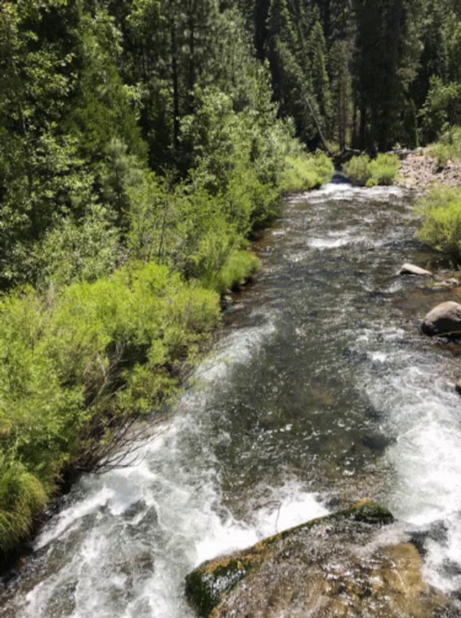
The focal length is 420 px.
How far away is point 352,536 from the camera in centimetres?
576

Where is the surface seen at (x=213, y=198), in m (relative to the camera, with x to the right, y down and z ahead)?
(-0.59, -3.93, 15.07)

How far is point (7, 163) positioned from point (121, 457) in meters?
8.48

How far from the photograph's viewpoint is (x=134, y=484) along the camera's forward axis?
23.8ft

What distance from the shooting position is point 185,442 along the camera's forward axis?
823cm

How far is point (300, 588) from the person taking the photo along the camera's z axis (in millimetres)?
5059

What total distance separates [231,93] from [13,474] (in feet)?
101

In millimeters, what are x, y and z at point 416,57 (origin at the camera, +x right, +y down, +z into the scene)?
(19064, -25810, 43344)

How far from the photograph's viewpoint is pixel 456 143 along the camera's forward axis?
114ft

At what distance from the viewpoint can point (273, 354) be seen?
37.1 ft

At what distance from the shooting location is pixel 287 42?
67.9 metres

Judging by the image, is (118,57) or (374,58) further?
(374,58)

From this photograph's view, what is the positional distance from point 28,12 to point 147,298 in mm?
8929

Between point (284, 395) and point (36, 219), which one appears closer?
point (284, 395)

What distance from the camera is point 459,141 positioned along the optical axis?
115 ft

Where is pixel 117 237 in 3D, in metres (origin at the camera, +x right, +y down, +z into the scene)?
(-3.31, -2.11, 12.39)

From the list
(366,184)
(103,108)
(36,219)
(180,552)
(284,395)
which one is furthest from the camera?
(366,184)

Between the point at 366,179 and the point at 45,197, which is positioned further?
the point at 366,179

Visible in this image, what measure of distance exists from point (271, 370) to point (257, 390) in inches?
36.5

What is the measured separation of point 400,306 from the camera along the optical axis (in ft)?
43.8

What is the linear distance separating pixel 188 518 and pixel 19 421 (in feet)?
9.63

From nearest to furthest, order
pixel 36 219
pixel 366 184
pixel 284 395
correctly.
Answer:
pixel 284 395
pixel 36 219
pixel 366 184

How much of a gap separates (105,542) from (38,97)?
14606 mm
